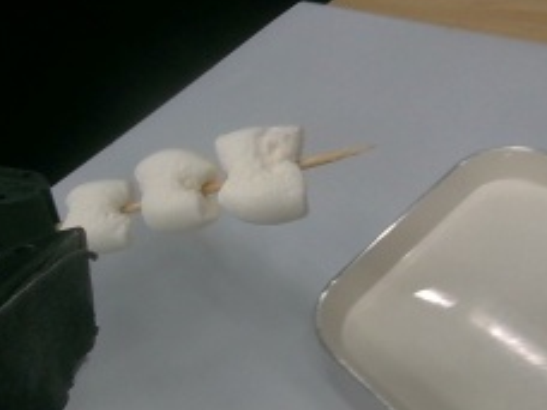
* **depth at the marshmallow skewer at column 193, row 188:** 5.5 in
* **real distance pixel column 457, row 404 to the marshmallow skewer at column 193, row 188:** 5.8 in
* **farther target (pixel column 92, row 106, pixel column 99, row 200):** Pixel column 92, row 106
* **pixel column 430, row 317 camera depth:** 9.6 in
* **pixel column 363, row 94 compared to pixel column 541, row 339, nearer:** Pixel column 541, row 339
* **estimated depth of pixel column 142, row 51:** 43.6 in
